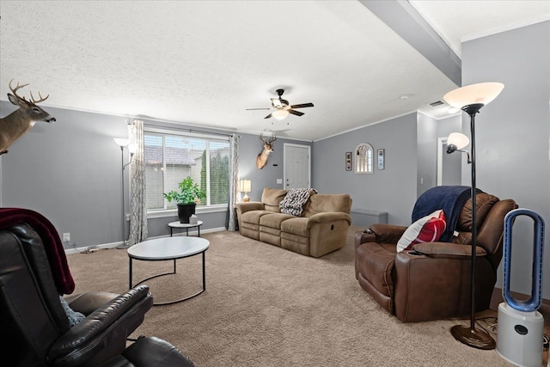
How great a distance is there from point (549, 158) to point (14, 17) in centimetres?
469

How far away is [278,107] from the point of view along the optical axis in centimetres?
371

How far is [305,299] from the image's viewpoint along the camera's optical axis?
94.6 inches

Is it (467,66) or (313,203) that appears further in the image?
(313,203)

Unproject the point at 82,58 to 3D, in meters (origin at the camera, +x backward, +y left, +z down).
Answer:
(-2.65, 2.02, -1.31)

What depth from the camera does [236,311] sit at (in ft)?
7.20

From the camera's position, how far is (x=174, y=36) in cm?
238

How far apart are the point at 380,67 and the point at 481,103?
5.80ft

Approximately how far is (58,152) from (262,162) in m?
3.82

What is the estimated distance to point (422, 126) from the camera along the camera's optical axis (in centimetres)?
554

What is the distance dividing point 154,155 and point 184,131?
2.56 ft

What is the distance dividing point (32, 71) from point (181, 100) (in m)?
1.67

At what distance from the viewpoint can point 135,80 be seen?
3189 millimetres

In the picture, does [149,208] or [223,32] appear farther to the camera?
[149,208]

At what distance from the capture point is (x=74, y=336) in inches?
30.7

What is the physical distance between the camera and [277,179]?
6719mm

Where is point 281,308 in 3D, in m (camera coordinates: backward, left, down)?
(-2.23, -0.06, 1.11)

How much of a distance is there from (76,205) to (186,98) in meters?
2.47

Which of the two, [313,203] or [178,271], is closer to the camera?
[178,271]

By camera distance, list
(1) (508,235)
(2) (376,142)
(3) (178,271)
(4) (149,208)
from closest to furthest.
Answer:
(1) (508,235) < (3) (178,271) < (4) (149,208) < (2) (376,142)

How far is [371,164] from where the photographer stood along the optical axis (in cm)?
623

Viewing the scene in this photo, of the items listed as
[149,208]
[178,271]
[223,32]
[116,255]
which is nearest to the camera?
[223,32]

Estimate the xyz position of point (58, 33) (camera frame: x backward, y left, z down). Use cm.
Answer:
(-224, 193, -134)
